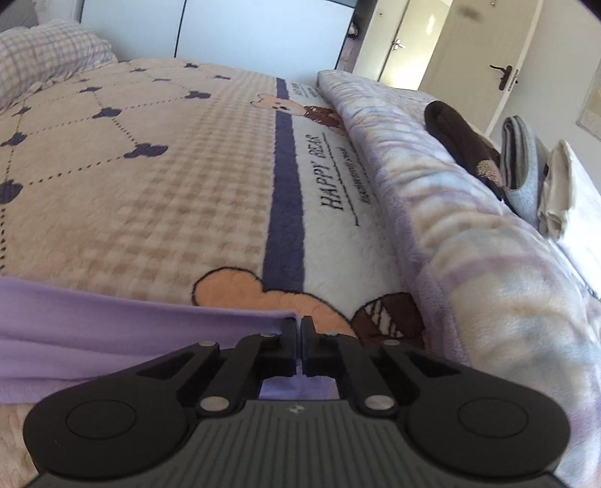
At what distance from the camera does the rolled quilt at column 488, row 262 appear (metres)? A rough figure will do.

It's 0.13 m away.

Which is farther away in this picture, the point at column 445, row 207 or the point at column 321, row 231?

The farther one is the point at column 321, row 231.

Work out how far the rolled quilt at column 488, row 262 is from the point at column 274, row 255. Use metres. A rough figure will do.

My estimate is 0.16 m.

